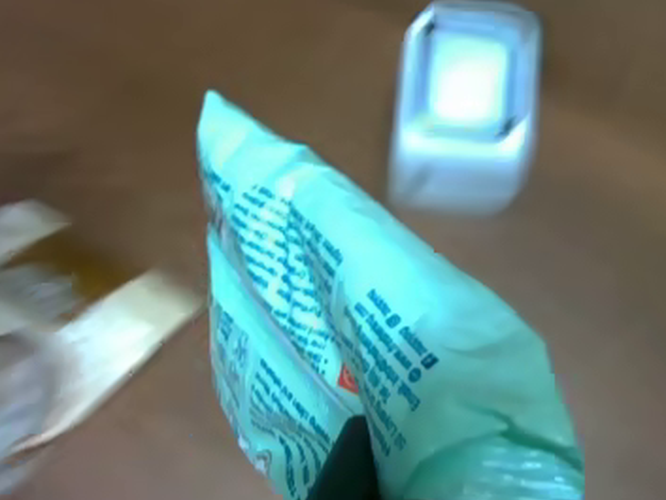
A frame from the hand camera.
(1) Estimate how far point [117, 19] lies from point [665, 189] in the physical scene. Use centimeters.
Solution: About 48.1 cm
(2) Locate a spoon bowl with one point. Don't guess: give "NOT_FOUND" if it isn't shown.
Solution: NOT_FOUND
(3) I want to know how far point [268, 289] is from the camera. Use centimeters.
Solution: About 11.6 cm
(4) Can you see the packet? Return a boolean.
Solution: True
